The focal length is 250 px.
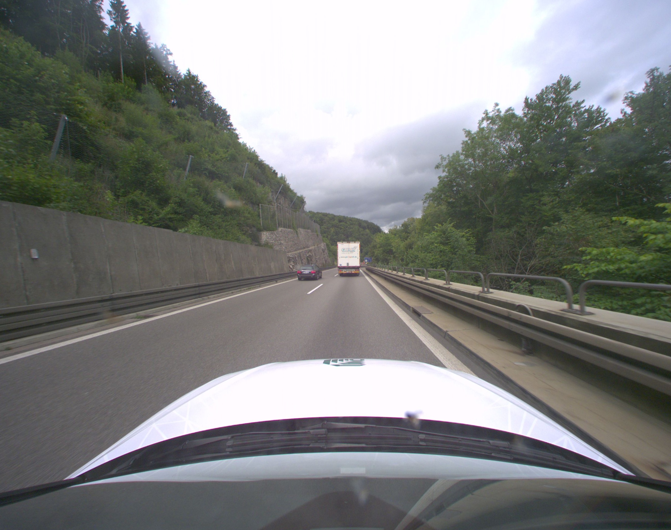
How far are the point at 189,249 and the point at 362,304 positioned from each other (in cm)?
842

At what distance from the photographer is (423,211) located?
5529 centimetres

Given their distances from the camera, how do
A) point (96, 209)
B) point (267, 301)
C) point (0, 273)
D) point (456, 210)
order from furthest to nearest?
point (456, 210), point (96, 209), point (267, 301), point (0, 273)

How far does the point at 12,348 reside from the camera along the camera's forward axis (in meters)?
4.99

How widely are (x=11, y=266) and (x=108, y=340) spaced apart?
9.41 ft

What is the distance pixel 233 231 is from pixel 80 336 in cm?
1754

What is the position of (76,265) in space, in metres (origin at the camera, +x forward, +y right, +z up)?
(7.00, -7.02, -0.02)

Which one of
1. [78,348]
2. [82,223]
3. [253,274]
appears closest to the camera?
[78,348]

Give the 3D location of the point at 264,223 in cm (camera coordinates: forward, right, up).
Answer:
(3041, -846, 496)

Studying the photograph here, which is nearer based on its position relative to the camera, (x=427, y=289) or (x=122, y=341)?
(x=122, y=341)

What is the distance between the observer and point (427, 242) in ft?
95.7

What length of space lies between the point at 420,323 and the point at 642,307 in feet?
20.5

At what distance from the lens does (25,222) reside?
238 inches

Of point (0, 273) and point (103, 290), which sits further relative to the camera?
point (103, 290)

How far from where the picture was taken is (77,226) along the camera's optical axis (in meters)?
7.17

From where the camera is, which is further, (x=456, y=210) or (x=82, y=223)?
(x=456, y=210)

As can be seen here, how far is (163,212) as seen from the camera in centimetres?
1514

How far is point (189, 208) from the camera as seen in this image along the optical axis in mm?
18870

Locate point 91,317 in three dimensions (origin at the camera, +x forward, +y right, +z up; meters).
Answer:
(6.68, -6.31, -1.34)

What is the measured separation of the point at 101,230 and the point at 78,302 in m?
2.53

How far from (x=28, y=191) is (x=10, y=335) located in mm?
4740

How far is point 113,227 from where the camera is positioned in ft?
27.1

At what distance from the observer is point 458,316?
6.05 metres
